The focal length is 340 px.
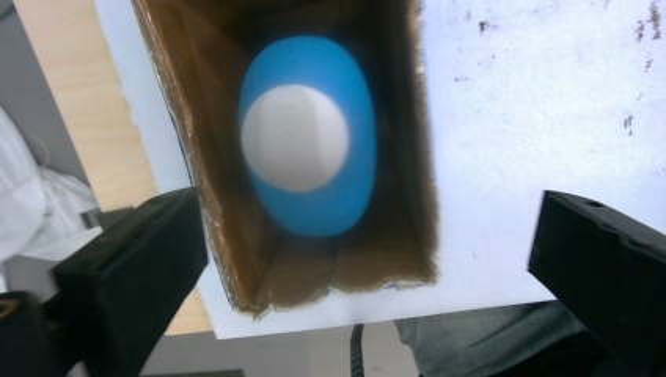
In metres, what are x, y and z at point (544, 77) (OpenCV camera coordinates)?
(0.168, -0.089, 0.270)

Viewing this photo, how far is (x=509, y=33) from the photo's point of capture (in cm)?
26.3

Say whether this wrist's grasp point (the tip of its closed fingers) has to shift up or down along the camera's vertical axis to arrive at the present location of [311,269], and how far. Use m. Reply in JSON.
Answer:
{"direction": "down", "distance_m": 0.033}

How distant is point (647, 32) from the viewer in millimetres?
257

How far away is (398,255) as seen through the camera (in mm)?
159

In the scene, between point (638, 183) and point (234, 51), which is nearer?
point (234, 51)

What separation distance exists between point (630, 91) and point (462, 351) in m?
0.362

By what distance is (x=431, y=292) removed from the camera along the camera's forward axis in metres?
0.330

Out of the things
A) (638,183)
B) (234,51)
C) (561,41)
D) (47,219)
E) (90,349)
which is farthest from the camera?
(47,219)

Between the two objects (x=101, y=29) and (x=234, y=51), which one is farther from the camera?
(x=101, y=29)

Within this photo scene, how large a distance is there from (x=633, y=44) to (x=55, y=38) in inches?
18.97

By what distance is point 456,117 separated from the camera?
0.283 m

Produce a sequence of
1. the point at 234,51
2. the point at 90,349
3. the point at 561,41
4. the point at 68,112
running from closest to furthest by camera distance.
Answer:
the point at 90,349
the point at 234,51
the point at 561,41
the point at 68,112

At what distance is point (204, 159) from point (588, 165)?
1.003ft

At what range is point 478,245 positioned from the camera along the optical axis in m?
0.314

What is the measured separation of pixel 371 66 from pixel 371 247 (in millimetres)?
159

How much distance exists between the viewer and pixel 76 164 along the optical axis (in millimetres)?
1062

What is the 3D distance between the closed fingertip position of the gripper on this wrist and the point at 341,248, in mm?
67

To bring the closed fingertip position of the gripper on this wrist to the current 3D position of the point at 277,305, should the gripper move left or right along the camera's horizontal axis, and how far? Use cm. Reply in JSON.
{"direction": "left", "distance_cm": 3.6}

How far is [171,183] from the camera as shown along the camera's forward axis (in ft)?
1.080

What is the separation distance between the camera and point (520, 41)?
264mm

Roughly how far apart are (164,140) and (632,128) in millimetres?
403

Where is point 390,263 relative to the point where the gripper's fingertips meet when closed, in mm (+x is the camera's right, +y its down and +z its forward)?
(16, 26, 42)

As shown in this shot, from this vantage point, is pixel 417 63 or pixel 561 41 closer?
pixel 417 63

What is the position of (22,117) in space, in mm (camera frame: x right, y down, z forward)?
(-944, -218, 1029)

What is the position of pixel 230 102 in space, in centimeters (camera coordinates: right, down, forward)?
(-5.6, -4.7, 18.6)

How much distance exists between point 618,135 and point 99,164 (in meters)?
0.474
